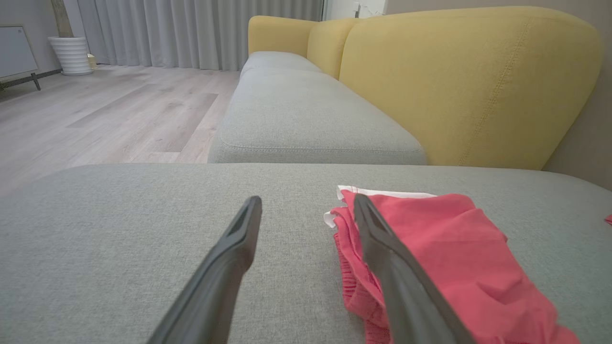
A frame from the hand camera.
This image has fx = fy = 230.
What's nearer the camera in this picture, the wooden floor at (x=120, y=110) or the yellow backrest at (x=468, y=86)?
yellow backrest

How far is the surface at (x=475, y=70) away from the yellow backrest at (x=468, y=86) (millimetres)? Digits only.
34

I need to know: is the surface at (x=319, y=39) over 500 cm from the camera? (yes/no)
no

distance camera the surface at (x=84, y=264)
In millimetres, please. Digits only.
193

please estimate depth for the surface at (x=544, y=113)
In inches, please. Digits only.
20.1

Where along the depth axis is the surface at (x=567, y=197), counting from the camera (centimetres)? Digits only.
37.3

